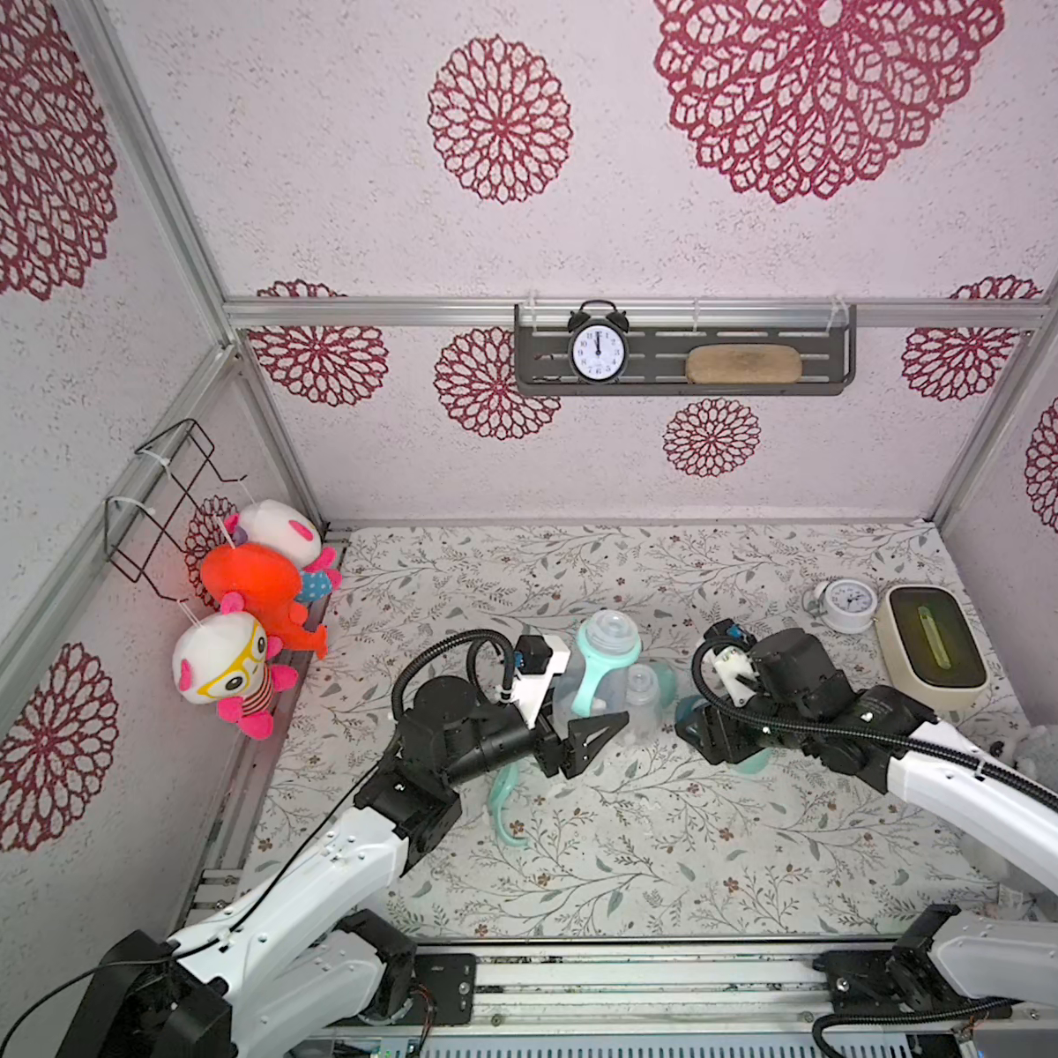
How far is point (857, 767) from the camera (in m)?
0.560
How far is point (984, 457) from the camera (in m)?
1.127
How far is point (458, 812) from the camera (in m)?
0.631
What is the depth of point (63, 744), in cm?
69.4
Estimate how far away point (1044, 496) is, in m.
1.002
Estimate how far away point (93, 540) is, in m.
0.705
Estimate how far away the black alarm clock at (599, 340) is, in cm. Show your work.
Physical span ≈ 12.4 cm
Endpoints: (599, 297), (599, 383)
Span in pixels = 383 − 297 = 86 px
Focal length ≈ 660 px
Depth = focal length × physical span ÷ span in pixels = 660 × 12.4 ÷ 86 = 95.2 cm
